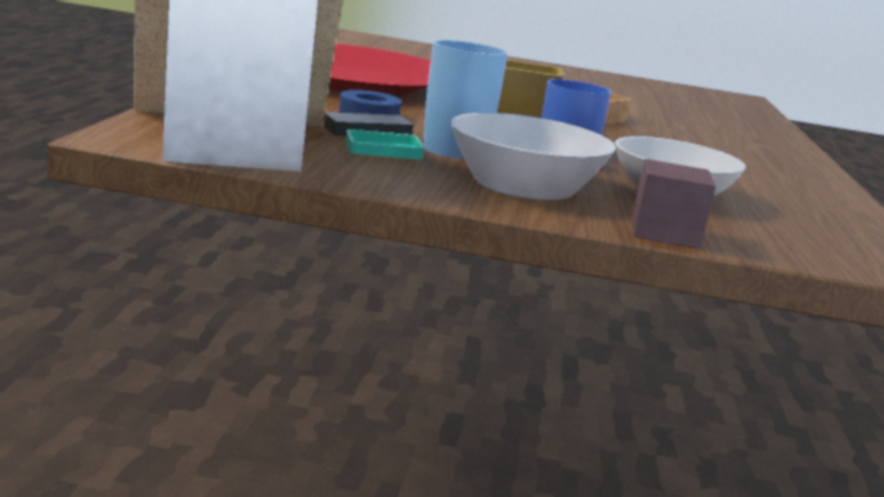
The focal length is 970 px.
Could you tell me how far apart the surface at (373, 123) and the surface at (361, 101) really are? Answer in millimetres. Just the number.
64
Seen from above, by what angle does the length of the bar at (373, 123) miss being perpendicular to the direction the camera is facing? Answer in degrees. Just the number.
25
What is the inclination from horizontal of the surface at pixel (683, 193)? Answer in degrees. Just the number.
90
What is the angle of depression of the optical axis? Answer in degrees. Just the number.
19
